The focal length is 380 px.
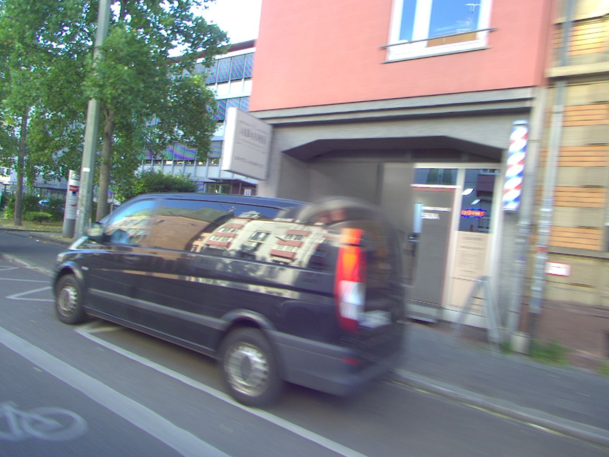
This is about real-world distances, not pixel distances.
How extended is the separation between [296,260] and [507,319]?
4.96m

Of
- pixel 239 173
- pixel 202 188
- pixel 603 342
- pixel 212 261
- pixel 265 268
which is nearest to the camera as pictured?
pixel 265 268

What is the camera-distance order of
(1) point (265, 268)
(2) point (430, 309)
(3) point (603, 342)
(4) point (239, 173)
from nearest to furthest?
(1) point (265, 268) → (3) point (603, 342) → (2) point (430, 309) → (4) point (239, 173)

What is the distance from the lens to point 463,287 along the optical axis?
764cm

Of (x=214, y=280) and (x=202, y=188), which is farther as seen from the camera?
(x=202, y=188)

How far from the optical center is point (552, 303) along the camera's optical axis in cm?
602

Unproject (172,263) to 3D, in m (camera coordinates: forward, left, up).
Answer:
(3.84, 1.37, -0.35)

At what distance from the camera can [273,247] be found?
3.46 metres

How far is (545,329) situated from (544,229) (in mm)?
1510

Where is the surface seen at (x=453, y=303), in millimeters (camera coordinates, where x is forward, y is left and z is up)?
(7682, -3000, -1462)

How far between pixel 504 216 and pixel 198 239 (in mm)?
5230

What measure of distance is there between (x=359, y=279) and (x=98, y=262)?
11.0 ft

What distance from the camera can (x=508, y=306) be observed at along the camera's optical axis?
21.2 ft

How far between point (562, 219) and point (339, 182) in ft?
14.9

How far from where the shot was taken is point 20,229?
704 inches

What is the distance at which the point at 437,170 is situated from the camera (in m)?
8.16

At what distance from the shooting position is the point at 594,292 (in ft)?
19.3

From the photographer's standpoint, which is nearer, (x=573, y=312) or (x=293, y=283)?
(x=293, y=283)

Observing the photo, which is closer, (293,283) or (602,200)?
(293,283)

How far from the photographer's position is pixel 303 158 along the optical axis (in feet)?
30.9

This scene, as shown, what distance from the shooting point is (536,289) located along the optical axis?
6.06 m

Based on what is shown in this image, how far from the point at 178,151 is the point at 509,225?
102 ft

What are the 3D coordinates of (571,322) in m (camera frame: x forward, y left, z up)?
(5.83, -4.05, -1.38)
